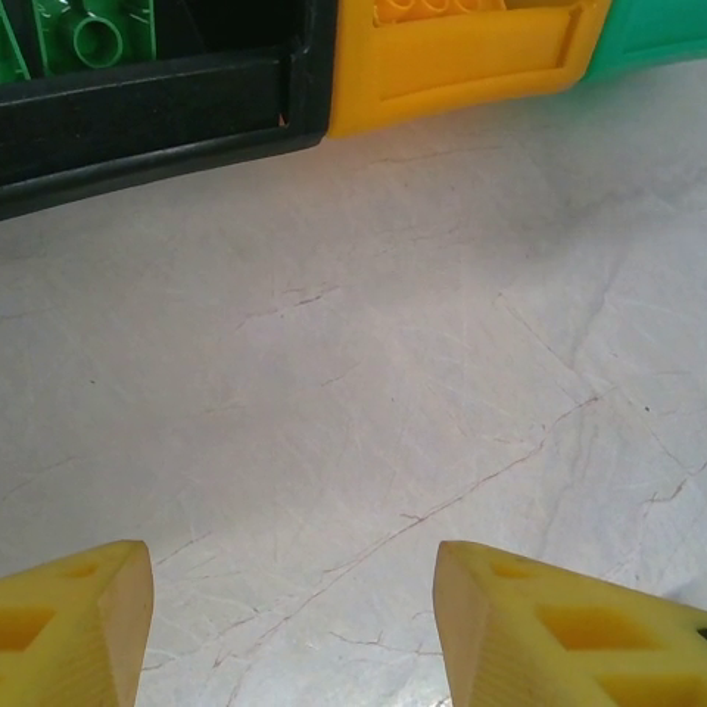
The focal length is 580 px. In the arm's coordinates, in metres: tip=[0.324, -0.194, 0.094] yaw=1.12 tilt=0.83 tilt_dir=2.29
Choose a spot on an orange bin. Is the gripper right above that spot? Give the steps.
Orange bin: at (413, 58)
Going straight down, the gripper lands at: (186, 555)
Error right in the image ~ 0.050 m
Error up in the image ~ 0.142 m
Image right, in the arm's axes = (cos(yaw), sin(yaw)) = (cos(1.12), sin(1.12)) = (0.436, 0.900)
Image up, in the arm's axes = (-sin(yaw), cos(yaw)) = (-0.900, 0.436)
Move = error right * image right + error up * image up = 0.050 * (0.436, 0.900) + 0.142 * (-0.900, 0.436) = (-0.106, 0.107) m
New position = tip + move = (0.324, -0.194) + (-0.106, 0.107) = (0.218, -0.087) m
Distance to move = sqrt((-0.106)**2 + 0.107**2) = 0.151 m
Lined up (within 0.02 m)? 0.151 >= 0.02, so no
